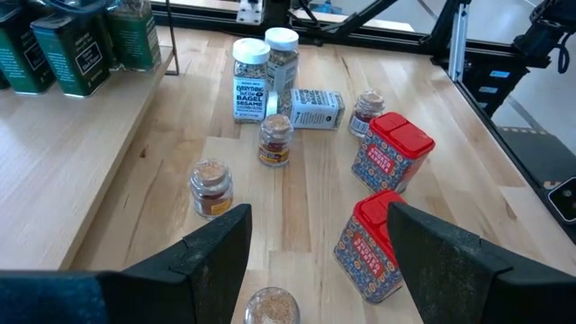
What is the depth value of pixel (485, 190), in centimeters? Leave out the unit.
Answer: 38.9
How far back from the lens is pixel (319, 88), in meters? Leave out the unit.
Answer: 0.508
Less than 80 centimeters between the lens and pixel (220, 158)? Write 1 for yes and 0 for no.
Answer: 1
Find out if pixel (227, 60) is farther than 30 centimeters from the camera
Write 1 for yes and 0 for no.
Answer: 1
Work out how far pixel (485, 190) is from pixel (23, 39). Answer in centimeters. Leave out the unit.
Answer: 57.9
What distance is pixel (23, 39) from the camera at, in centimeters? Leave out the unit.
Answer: 31.0
